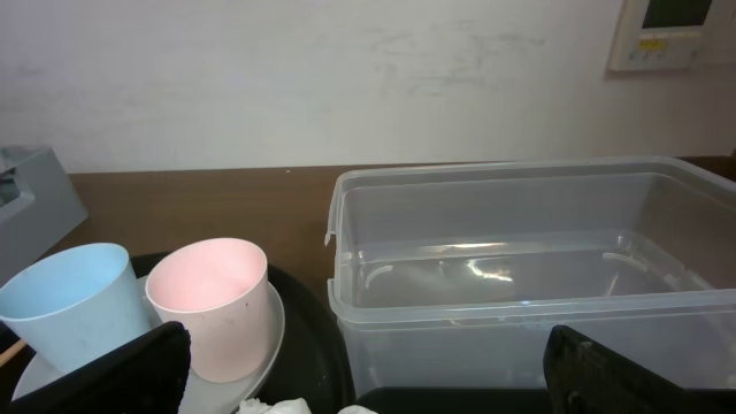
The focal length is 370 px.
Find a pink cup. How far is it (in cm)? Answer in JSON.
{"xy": [208, 282], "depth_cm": 28.5}
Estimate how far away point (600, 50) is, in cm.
54.0
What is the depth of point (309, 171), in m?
0.616
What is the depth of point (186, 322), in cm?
22.7
